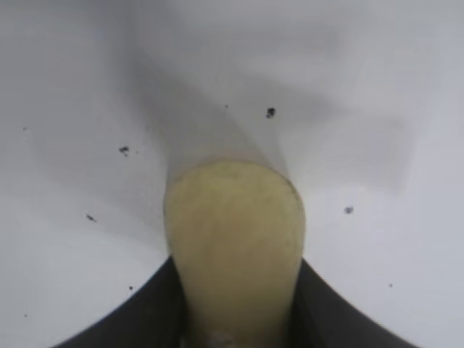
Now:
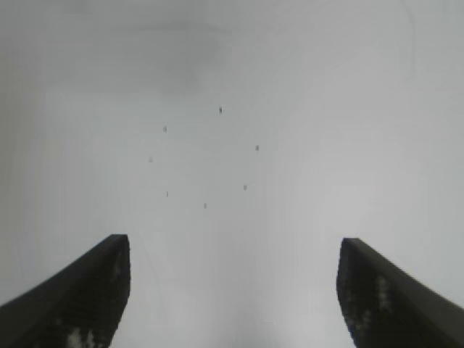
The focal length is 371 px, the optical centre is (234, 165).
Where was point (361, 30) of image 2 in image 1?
out of view
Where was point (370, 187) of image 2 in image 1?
out of view
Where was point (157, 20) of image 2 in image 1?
out of view
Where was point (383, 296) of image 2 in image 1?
on the gripper
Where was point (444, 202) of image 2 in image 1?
out of view
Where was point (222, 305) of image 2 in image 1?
out of view
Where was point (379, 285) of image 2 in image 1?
on the gripper
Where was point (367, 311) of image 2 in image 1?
on the gripper
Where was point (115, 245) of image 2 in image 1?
on the gripper
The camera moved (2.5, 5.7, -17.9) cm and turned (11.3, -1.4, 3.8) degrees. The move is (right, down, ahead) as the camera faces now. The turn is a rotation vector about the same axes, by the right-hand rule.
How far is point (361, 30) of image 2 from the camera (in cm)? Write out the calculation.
Match in image 1: out of view, so can't triangulate
Depth: about 28.4 cm
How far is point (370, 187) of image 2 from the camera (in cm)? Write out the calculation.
Match in image 1: out of view, so can't triangulate
Depth: about 30.8 cm
